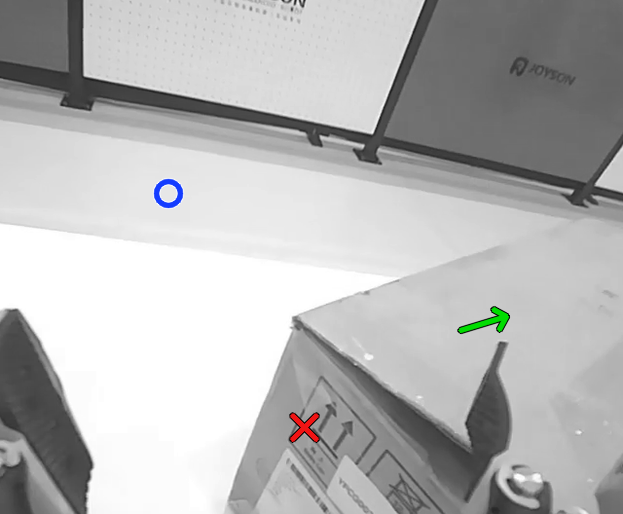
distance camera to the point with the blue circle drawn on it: 6.0 ft
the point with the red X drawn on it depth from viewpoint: 0.6 ft
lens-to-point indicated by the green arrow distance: 0.7 ft
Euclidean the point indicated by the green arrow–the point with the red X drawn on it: 0.3 ft
